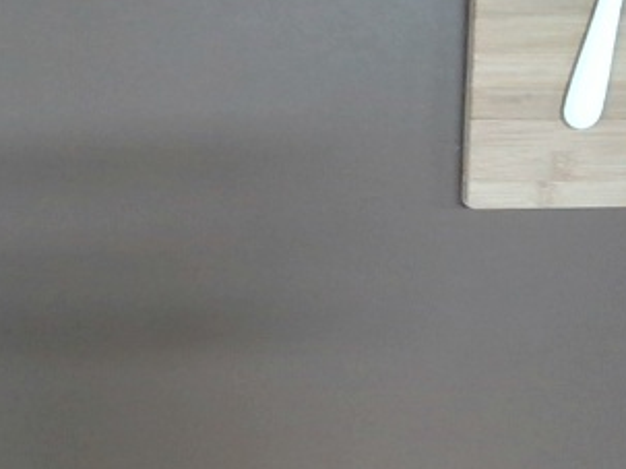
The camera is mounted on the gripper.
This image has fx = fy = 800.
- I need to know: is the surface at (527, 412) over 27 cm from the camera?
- Yes
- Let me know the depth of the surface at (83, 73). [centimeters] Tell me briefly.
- The distance from the camera to the surface at (83, 73) is 49.2 cm.
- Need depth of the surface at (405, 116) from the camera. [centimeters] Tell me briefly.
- Measured from the camera, the surface at (405, 116) is 50.5 cm away.
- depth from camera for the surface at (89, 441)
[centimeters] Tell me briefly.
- Measured from the camera, the surface at (89, 441) is 54.4 cm away.
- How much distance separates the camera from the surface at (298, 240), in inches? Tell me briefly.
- Along the camera's viewing axis, the surface at (298, 240) is 20.4 in out.
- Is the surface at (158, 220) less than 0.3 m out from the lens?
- No
